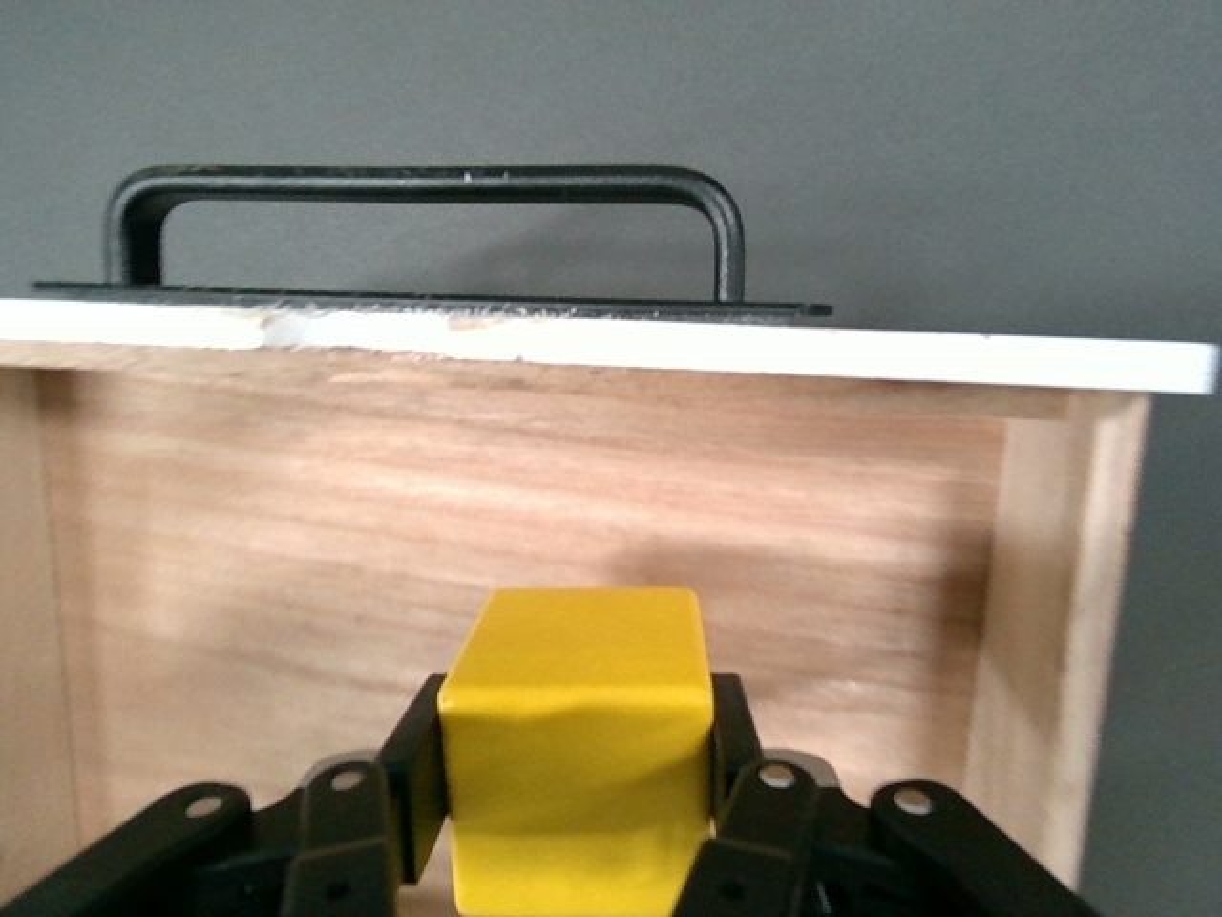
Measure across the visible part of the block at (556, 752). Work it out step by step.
Real span ≈ 4.8 cm
Edge pixels: (446, 755), (710, 750)
Span in the image = √((710 - 446)² + (755 - 750)²) = 264 px
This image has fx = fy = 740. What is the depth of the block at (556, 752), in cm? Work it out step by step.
Depth = focal length × real span / span in the image = 740 × 4.8 / 264 = 13.5 cm
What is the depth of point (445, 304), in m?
0.166
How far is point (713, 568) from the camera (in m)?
0.220
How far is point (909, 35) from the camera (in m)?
0.270
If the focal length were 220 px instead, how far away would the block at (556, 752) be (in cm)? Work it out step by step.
Depth = focal length × real span / span in the image = 220 × 4.8 / 264 = 4.0 cm
